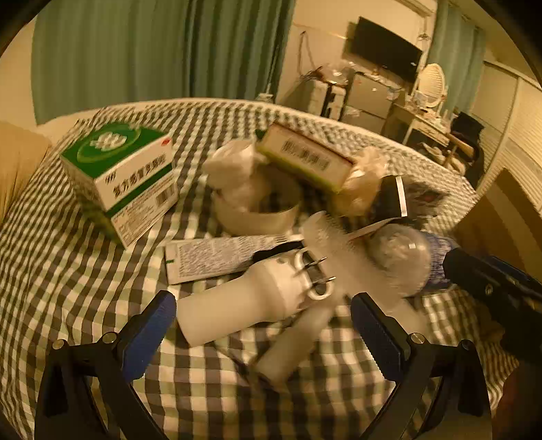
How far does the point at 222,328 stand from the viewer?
4.38 inches

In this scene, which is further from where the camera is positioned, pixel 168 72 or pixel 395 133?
pixel 395 133

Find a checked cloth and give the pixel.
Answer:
(65, 273)

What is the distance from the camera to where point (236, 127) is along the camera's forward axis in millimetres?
326

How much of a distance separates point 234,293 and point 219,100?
0.425m

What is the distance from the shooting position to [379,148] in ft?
1.274

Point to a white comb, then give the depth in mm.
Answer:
(302,334), 128 mm

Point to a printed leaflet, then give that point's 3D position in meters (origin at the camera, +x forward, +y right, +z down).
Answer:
[216,255], at (0.154, -0.041, 0.027)

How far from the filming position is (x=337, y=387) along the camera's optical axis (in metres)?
0.103

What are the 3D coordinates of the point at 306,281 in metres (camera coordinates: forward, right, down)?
(0.123, 0.021, 0.037)

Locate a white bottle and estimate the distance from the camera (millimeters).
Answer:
(233, 307), 114 millimeters

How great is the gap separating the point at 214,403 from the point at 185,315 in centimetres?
5.9

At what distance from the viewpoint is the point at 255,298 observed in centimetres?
11.7

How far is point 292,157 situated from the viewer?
0.157 m

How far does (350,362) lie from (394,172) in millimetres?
334

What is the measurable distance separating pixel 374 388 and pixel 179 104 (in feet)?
1.764

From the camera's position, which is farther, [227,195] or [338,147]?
[338,147]

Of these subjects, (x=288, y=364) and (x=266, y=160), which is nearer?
(x=288, y=364)

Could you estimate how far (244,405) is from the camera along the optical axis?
8.9 cm

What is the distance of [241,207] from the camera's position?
0.184 m

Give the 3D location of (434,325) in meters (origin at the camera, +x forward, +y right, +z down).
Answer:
(0.143, 0.164, 0.100)

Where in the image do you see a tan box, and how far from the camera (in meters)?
(306, 159), 0.156 meters
